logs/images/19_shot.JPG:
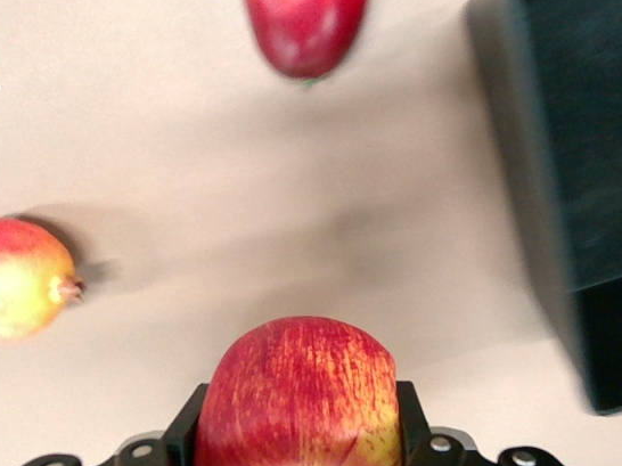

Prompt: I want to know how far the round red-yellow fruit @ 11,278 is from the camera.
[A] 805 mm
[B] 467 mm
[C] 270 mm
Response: C

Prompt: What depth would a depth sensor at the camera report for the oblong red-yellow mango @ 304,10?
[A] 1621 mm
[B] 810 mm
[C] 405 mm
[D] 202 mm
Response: D

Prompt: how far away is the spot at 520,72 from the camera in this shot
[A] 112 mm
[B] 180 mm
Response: B

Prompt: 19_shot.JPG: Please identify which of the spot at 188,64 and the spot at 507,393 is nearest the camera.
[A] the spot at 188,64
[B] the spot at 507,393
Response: A

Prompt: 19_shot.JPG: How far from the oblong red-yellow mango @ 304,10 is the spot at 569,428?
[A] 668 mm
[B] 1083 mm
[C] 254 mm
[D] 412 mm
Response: D

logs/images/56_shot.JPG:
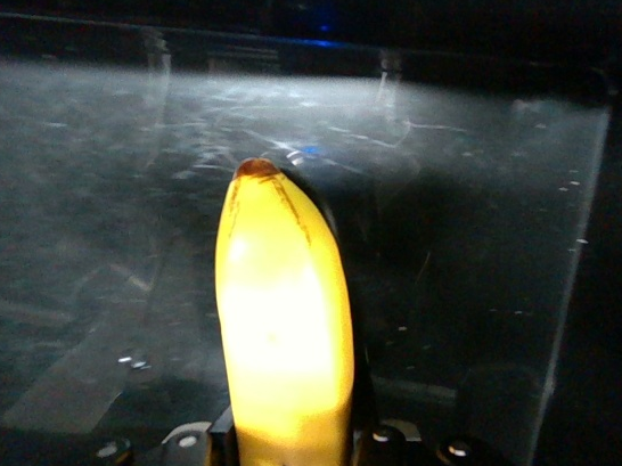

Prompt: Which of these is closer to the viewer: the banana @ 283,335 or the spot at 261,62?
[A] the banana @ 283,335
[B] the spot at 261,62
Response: A

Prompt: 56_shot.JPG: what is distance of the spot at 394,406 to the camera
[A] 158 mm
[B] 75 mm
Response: A

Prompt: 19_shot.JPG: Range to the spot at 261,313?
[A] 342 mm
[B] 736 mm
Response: A

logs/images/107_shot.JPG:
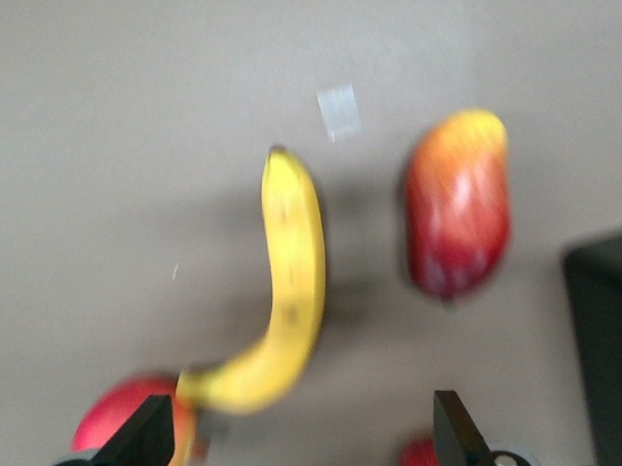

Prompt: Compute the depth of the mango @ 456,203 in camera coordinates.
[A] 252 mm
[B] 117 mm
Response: A

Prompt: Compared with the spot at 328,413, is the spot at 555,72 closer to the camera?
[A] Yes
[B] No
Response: A

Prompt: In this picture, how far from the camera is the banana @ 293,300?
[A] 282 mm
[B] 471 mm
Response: A

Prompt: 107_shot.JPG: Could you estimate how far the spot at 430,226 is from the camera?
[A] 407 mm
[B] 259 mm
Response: B

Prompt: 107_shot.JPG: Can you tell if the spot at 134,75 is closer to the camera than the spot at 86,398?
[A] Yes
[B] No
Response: A

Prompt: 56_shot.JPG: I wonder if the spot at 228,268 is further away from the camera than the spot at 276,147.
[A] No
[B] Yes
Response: A

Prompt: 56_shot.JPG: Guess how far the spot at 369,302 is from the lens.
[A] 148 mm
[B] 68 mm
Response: A

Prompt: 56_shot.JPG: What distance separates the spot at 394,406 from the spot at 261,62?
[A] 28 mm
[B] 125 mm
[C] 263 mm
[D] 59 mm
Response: B

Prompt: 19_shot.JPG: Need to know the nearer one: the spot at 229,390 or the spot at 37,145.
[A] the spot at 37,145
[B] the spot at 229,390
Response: B

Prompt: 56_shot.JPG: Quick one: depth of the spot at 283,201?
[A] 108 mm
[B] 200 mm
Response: A

